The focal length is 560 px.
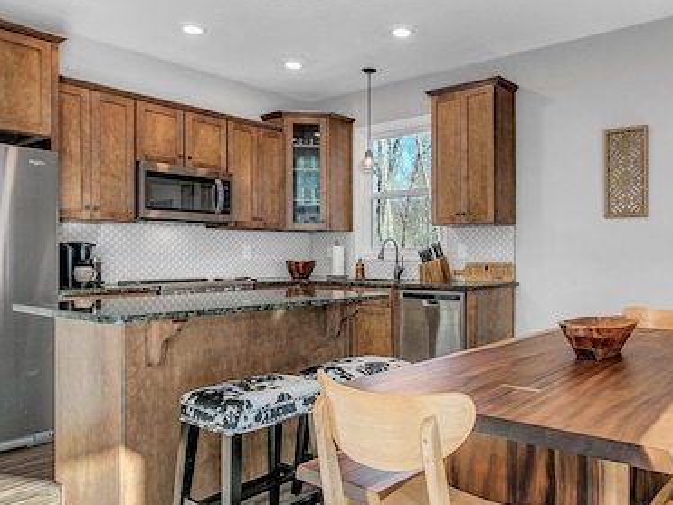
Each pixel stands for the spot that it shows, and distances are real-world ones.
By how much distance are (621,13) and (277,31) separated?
2429mm

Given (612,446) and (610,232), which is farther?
(610,232)

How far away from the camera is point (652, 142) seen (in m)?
3.61

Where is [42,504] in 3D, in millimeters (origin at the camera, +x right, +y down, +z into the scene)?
(-1340, 1176, 2883)

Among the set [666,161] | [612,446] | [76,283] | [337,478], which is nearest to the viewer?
[612,446]

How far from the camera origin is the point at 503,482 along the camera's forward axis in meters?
1.48

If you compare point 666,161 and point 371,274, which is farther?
point 371,274

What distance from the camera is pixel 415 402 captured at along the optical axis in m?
1.09

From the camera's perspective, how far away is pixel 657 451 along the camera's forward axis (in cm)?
88

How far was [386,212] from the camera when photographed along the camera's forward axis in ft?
18.2

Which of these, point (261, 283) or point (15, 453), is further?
point (261, 283)

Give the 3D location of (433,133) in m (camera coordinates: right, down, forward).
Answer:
(0.81, -0.98, 4.58)

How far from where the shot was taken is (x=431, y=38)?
4227 millimetres

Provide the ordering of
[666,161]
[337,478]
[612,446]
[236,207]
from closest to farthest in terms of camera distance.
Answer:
[612,446] → [337,478] → [666,161] → [236,207]

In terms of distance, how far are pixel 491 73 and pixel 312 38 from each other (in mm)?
1482

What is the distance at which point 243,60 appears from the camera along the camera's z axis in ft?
16.4

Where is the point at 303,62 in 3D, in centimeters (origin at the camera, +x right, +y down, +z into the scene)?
(-25, -161, 493)

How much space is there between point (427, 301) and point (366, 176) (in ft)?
6.23

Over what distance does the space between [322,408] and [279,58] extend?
13.5 ft

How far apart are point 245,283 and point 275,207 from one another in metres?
0.83

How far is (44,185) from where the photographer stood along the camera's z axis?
391 centimetres

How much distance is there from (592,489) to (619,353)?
0.64 metres

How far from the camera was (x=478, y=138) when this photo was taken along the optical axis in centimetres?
426
